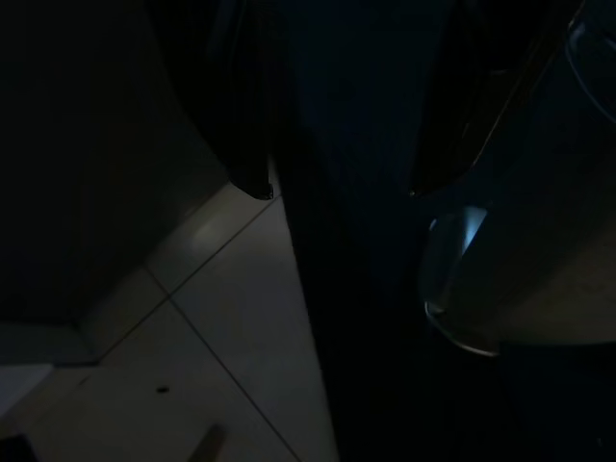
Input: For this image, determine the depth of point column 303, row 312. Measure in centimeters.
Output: 64.7 centimeters
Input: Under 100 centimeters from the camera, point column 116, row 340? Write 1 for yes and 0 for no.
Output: 1
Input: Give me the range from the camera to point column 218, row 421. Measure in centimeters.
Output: 62.2 centimeters
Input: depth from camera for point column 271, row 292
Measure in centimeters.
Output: 66.4 centimeters
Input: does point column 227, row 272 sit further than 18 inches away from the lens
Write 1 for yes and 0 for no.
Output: 1
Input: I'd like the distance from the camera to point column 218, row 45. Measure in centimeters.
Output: 6.6 centimeters
